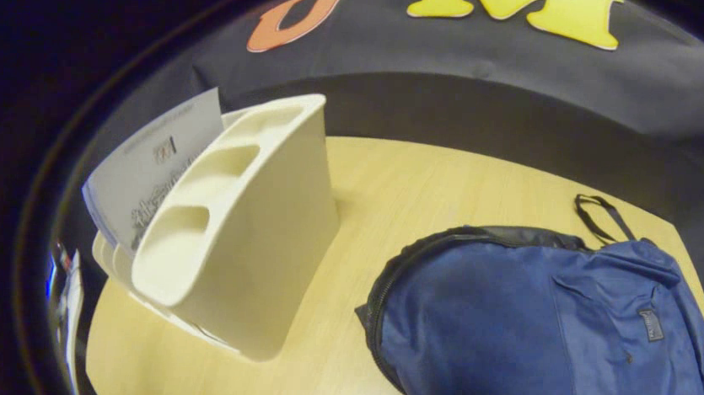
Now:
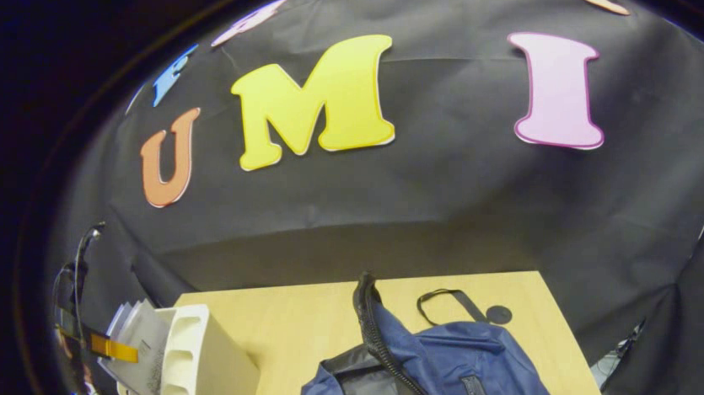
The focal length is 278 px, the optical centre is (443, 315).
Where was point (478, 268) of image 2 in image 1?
[626, 196]
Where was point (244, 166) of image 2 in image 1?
[412, 11]
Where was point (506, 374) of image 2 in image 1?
[678, 313]
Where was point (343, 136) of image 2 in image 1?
[558, 24]
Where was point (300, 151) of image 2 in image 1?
[498, 15]
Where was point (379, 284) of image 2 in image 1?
[527, 169]
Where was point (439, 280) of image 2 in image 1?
[588, 190]
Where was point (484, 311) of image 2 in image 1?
[636, 239]
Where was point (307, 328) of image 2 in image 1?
[431, 188]
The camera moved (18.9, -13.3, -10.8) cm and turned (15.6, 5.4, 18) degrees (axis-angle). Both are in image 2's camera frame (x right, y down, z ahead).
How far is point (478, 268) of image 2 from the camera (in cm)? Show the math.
Same point in image 1: (626, 196)
Lens distortion: too large to triangulate
Depth by eye ≈ 68.9 cm
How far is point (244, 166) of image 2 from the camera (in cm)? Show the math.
Same point in image 1: (412, 11)
Lens distortion: too large to triangulate
Depth by eye ≈ 41.2 cm
